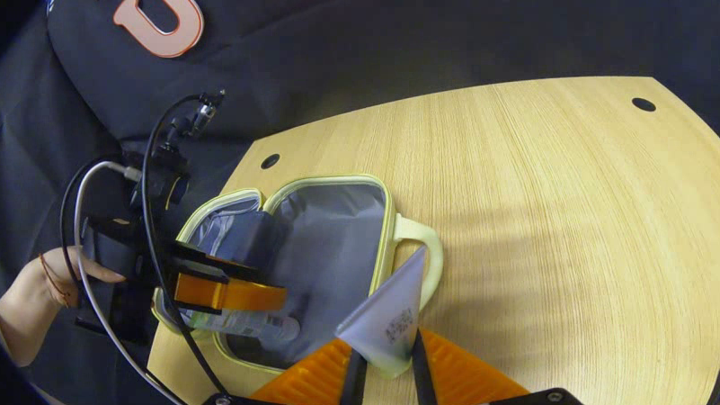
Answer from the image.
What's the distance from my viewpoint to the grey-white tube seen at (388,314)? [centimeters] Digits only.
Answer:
11.1
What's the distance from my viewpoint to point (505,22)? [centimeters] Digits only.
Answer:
38.0
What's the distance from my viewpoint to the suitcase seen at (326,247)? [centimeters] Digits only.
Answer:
41.5
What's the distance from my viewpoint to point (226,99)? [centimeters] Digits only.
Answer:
63.1
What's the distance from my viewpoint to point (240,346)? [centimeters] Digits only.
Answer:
32.3
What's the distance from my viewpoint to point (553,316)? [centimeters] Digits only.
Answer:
23.7
